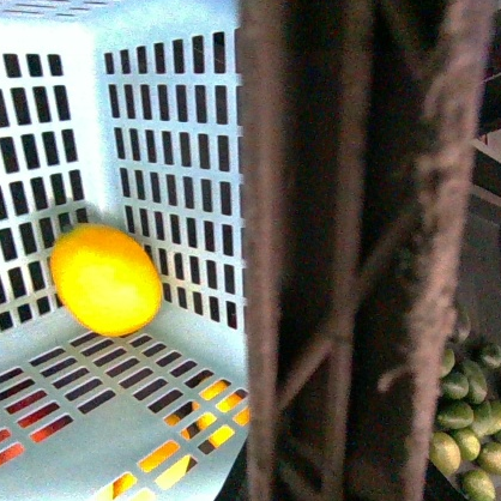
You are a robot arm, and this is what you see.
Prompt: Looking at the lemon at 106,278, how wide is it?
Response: Maybe 5.9 cm.

